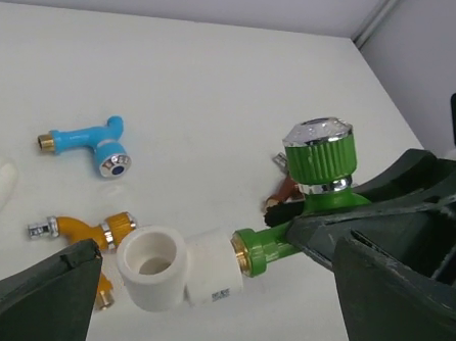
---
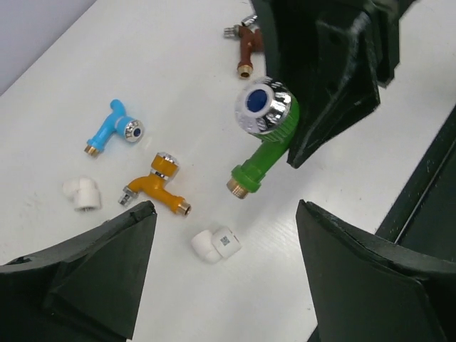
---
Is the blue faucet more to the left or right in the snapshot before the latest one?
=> Left
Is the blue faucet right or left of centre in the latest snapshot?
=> Left
